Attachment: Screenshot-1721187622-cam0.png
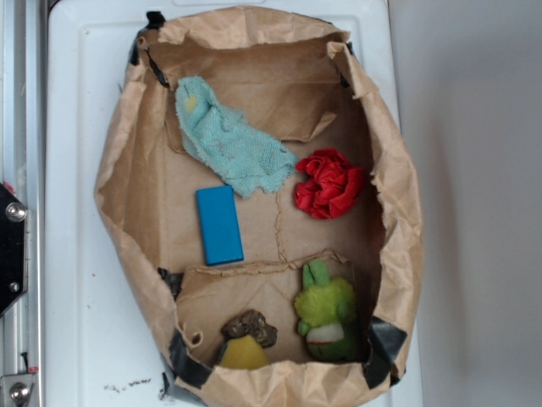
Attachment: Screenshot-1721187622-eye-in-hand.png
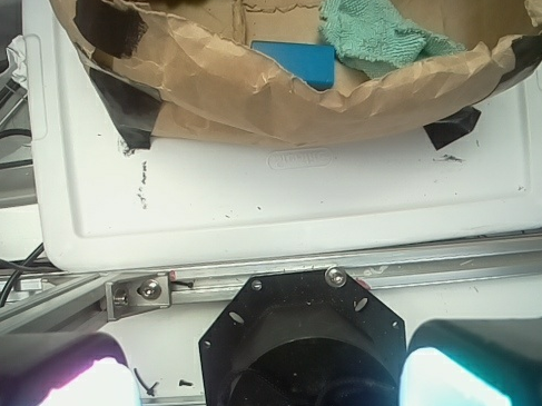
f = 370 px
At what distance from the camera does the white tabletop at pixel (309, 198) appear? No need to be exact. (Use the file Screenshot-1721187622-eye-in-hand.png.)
29cm

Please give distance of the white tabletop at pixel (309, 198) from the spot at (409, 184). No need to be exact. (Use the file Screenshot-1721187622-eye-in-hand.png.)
8cm

